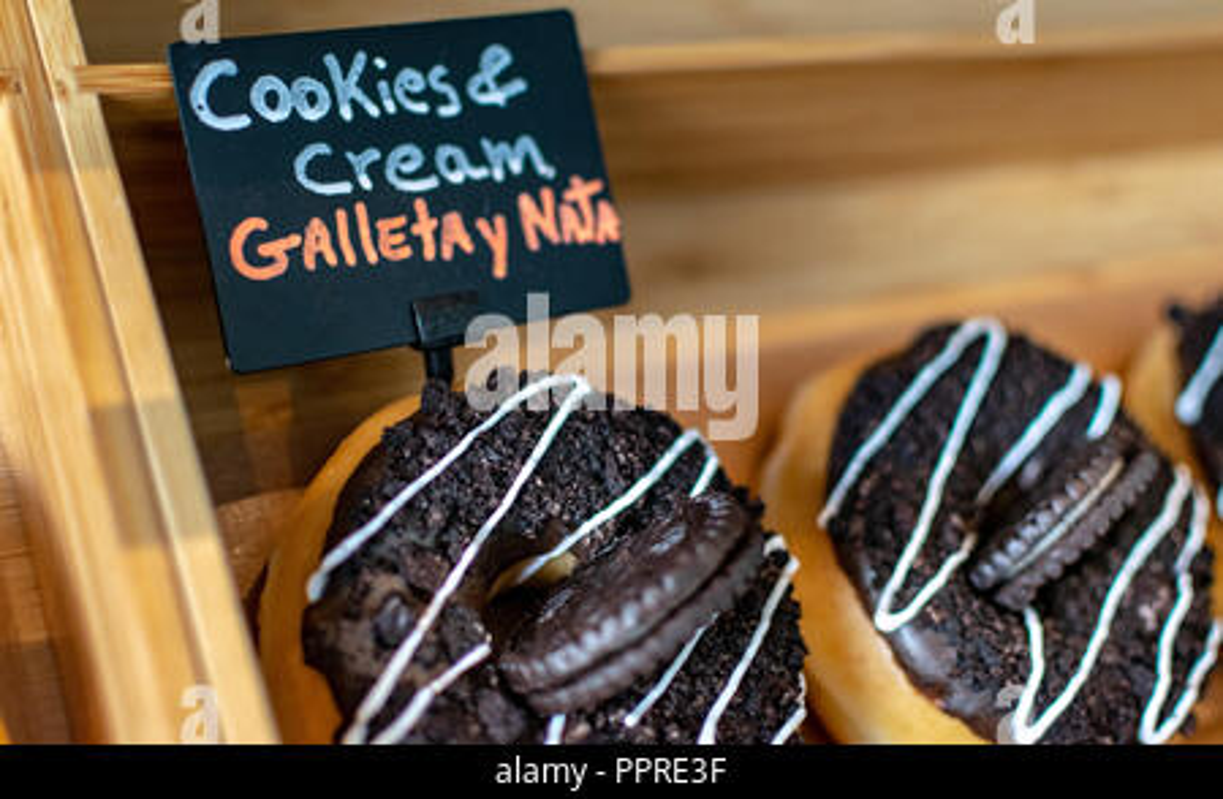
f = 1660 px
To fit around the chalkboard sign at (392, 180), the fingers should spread 7.7 centimetres.
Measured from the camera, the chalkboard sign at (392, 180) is 31.3 centimetres away.
